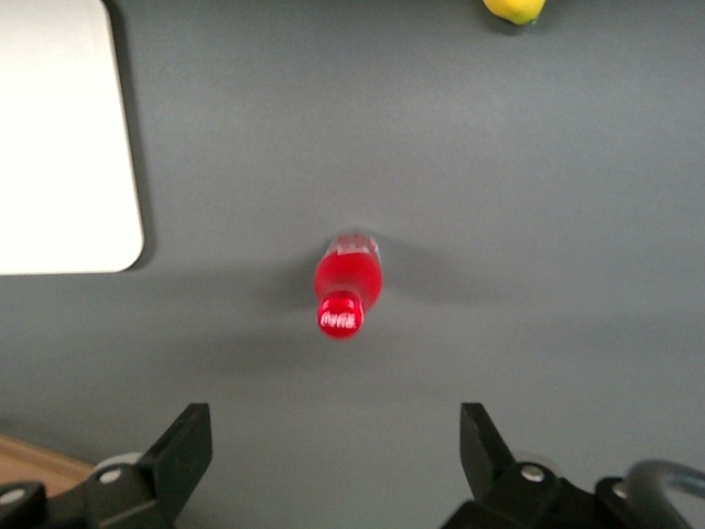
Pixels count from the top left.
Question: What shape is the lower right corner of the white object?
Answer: Smoothly rounded

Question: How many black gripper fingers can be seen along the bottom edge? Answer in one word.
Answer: Two

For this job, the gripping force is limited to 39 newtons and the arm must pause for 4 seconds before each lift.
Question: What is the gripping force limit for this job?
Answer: The gripping force is limited to 39 newtons.

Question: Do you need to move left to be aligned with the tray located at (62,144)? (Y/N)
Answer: Y

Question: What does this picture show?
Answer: A small red Coca-Cola bottle is on a grey surface between a robot gripper's black fingers, with part of a white flat object at the upper left and a yellow item at the top edge.

